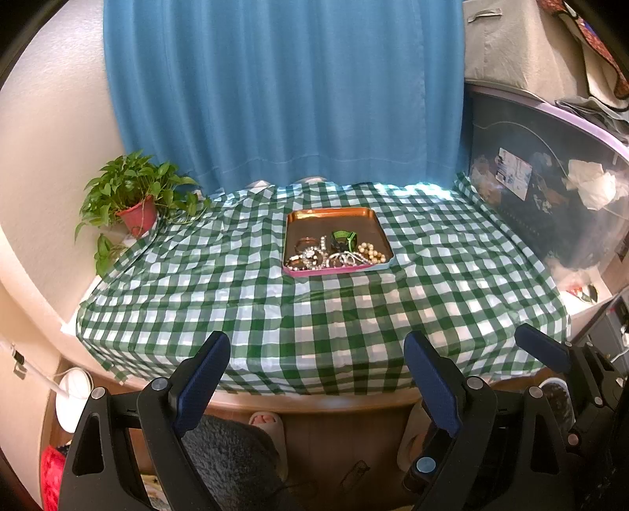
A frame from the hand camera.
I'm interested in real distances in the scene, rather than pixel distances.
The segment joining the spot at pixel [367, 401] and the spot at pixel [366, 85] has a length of 995 mm.
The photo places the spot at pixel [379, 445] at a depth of 632 mm.
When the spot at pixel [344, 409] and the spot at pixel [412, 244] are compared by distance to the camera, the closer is the spot at pixel [412, 244].
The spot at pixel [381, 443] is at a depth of 636 mm.
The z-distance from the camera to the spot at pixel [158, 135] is 645 mm.
